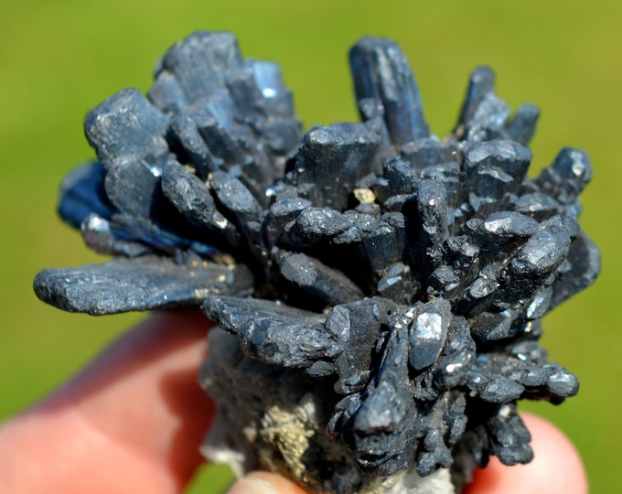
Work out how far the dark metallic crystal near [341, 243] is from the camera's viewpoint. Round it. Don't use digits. Twelve centimetres.
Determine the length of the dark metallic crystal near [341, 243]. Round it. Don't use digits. Six centimetres.
